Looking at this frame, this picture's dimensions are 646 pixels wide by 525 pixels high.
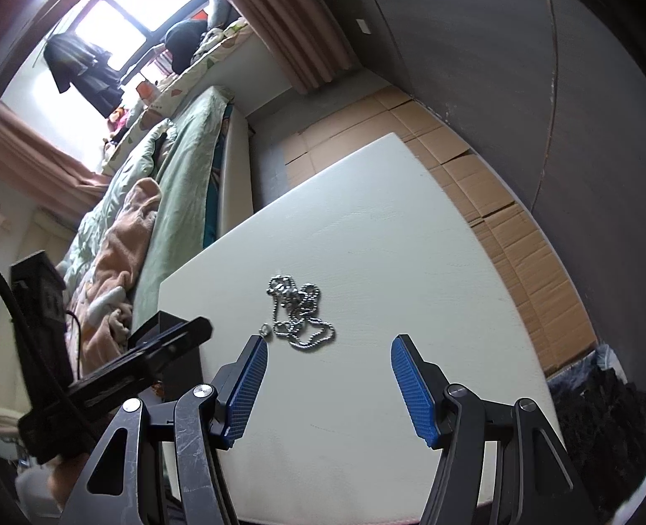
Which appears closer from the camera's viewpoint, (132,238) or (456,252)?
(456,252)

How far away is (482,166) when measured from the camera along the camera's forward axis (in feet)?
2.214

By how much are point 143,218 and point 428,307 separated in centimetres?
64.3

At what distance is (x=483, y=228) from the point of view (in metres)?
0.603

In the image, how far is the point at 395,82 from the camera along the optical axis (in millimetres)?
1028

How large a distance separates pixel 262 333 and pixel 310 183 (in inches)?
7.19

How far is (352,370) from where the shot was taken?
18.9 centimetres

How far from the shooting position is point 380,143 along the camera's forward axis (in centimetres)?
27.6

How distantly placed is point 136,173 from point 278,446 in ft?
3.012

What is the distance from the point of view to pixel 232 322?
0.273m

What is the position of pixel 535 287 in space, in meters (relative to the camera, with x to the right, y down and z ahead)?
(0.521, 0.053, 0.473)

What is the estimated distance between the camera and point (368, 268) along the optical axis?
219 mm

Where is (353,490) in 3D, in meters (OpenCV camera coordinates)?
(0.022, 0.174, 0.139)

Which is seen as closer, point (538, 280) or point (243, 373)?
point (243, 373)

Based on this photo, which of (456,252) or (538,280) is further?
(538,280)

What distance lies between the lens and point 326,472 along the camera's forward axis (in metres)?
0.155

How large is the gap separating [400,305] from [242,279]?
186 mm

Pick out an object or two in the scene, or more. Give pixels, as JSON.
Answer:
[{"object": "chain", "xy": [301, 311]}, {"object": "ring", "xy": [265, 330]}]
